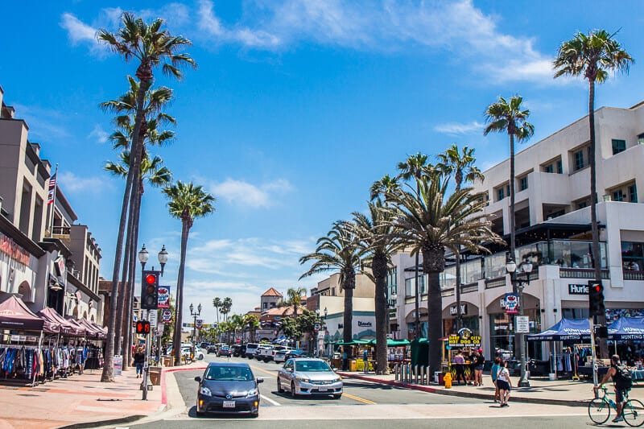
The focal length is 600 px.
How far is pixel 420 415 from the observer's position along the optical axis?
1711cm

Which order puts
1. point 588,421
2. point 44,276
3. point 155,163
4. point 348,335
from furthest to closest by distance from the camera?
point 348,335
point 155,163
point 44,276
point 588,421

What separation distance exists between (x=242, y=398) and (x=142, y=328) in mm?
6983

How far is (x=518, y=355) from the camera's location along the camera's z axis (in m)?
38.4

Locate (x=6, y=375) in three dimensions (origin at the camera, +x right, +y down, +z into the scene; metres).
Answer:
(-12.29, 6.26, 23.23)

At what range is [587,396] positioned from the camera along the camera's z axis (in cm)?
2259

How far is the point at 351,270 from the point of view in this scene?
46.4m

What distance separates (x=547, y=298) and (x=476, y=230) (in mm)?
8204

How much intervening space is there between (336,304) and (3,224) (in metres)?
59.2

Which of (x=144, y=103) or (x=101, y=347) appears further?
(x=101, y=347)

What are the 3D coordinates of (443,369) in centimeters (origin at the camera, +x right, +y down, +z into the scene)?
(631, 805, 3112)

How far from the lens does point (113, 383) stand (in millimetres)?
26969

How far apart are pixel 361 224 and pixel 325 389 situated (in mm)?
22469

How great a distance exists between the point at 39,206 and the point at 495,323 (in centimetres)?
3246

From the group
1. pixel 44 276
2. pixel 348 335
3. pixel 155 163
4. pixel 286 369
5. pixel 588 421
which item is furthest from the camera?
pixel 348 335

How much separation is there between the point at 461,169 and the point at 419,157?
4.03 meters

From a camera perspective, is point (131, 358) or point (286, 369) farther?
point (131, 358)

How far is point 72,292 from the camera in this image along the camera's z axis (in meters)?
40.9

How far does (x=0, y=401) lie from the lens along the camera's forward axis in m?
16.6

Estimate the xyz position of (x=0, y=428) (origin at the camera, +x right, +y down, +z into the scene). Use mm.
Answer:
(-6523, 4343, 12117)

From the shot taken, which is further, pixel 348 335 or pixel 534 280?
pixel 348 335

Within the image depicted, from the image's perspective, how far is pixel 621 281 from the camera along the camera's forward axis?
130ft

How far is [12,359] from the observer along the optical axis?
75.7 feet
